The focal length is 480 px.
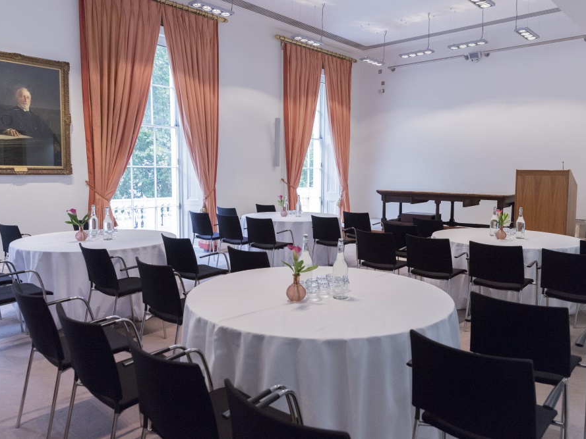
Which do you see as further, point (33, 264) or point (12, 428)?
point (33, 264)

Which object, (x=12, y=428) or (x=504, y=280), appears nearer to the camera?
(x=12, y=428)

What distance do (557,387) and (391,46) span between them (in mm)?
9831

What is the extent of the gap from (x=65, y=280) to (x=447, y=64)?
8.97m

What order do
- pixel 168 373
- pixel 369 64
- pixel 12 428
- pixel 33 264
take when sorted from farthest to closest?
pixel 369 64 → pixel 33 264 → pixel 12 428 → pixel 168 373

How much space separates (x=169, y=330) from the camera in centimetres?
437

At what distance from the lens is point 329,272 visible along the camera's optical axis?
10.7 ft

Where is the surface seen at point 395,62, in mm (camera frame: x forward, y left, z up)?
(10986, -2354, 3616)

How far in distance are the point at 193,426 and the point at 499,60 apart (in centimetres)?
983

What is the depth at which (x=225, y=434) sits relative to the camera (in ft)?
5.95

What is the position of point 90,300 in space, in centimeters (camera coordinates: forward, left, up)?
(415, 177, -71)

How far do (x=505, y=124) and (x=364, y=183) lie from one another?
3.44 m

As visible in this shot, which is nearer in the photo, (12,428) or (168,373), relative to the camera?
(168,373)

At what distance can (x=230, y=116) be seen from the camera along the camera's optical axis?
8340 millimetres

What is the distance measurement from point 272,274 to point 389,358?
1316mm

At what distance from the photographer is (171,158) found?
776 centimetres

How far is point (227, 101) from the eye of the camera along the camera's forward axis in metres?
8.27

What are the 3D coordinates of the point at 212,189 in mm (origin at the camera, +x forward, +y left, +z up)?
(7900, 1339, 505)

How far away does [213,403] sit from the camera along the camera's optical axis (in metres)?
2.04

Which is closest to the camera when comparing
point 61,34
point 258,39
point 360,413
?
point 360,413

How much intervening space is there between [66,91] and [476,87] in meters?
7.75

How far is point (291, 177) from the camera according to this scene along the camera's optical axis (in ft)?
31.0

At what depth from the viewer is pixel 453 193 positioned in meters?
8.84
